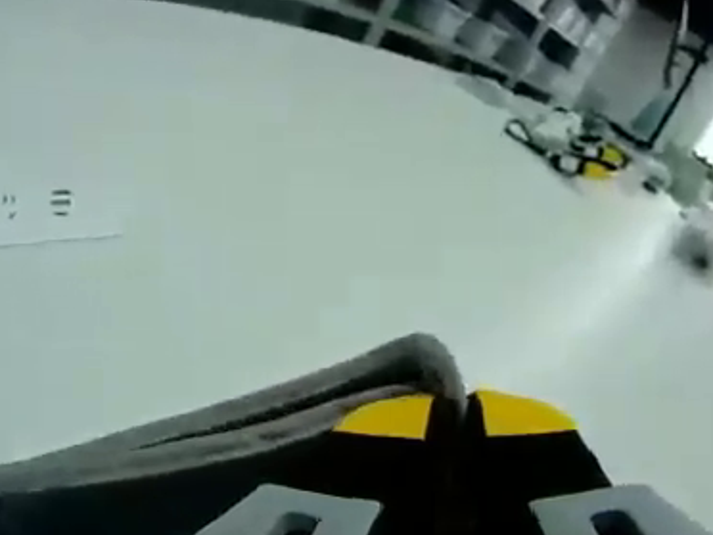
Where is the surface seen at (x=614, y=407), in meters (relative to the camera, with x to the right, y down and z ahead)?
(0.184, 0.113, 0.247)

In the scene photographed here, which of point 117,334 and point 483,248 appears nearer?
point 117,334

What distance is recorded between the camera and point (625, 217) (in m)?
0.675

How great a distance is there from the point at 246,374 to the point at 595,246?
47.9 cm

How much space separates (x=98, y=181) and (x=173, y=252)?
0.275 feet

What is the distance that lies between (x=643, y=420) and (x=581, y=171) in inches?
23.86

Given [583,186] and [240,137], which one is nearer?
[240,137]

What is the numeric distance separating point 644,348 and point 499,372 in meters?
0.210

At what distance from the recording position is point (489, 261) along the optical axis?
0.345 meters

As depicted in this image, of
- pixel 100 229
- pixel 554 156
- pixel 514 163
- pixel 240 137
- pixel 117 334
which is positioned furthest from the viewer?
pixel 554 156

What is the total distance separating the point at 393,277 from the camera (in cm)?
28.2

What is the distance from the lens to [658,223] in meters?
0.780

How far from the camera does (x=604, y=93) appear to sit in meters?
4.474

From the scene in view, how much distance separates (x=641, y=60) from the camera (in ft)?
12.998

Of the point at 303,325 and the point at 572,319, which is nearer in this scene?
the point at 303,325

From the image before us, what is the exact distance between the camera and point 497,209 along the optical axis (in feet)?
1.437

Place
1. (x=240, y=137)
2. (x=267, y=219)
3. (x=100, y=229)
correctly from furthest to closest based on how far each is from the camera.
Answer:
(x=240, y=137)
(x=267, y=219)
(x=100, y=229)

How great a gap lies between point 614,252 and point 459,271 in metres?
0.331

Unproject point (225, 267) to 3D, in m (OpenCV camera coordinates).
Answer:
(-0.077, 0.002, 0.230)

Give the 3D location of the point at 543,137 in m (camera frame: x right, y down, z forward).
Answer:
(0.392, -0.275, 0.766)

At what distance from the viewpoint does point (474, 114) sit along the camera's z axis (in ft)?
2.570

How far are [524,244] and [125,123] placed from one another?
400 millimetres

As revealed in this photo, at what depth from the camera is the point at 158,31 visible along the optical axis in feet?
1.531
